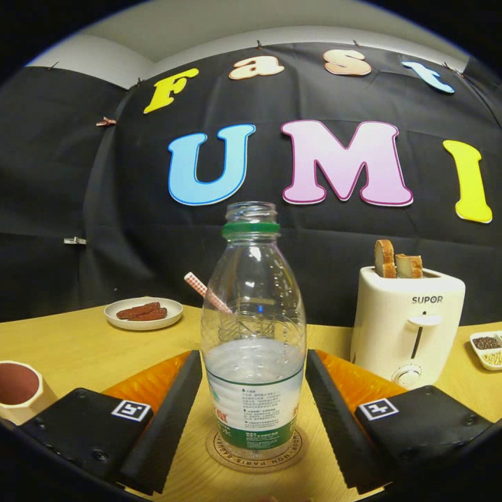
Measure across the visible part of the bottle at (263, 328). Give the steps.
True size ≈ 5.8 cm
Endpoints: (200, 332), (305, 327)
Size in the image = √((305 - 200)² + (332 - 327)²) = 105 px
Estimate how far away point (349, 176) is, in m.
0.54
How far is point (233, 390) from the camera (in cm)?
10.6
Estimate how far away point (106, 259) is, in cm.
88.3
